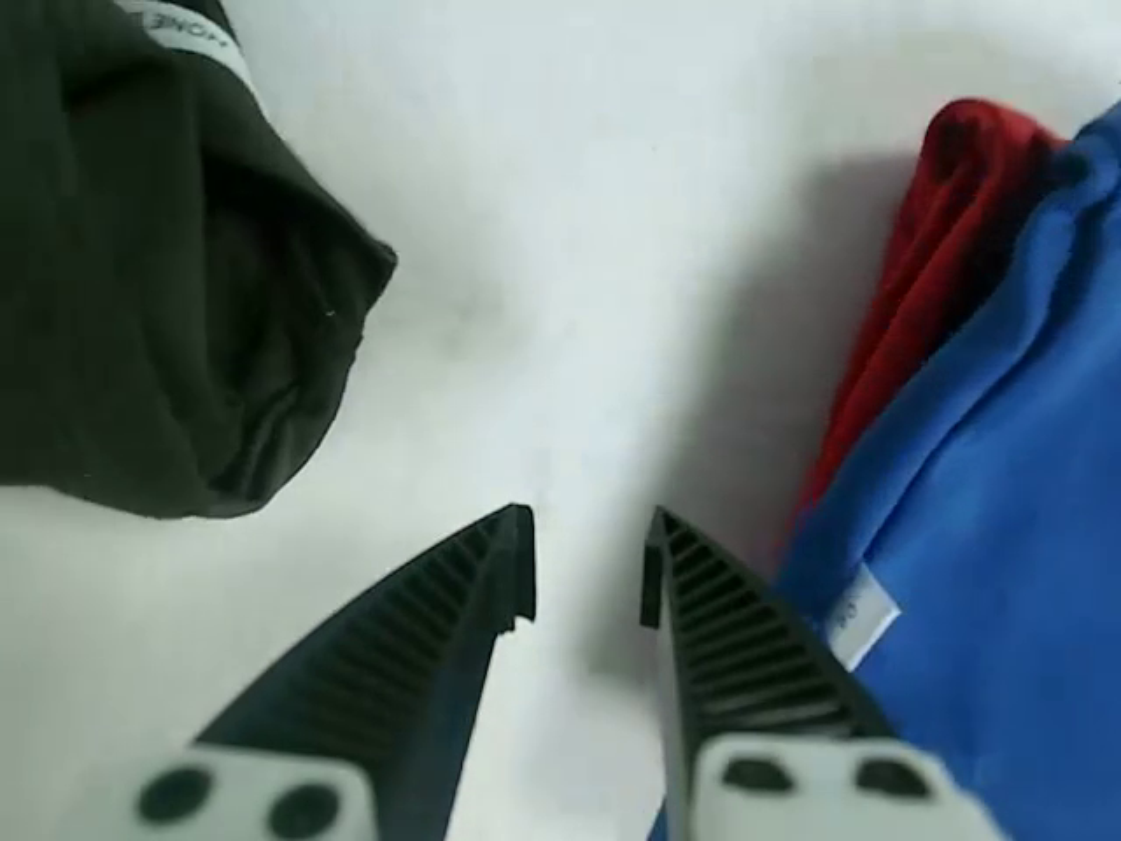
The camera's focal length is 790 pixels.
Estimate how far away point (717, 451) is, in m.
0.174
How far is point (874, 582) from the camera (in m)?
0.128
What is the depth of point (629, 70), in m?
0.163
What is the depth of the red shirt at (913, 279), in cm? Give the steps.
Actual span: about 7.2 cm
Edges: (821, 440), (1012, 109)
Apparent span = sqrt((1012 - 821)^2 + (440 - 109)^2) = 382 px
Distance from the camera = focal length * actual span / apparent span = 790 * 7.2 / 382 = 14.9 cm
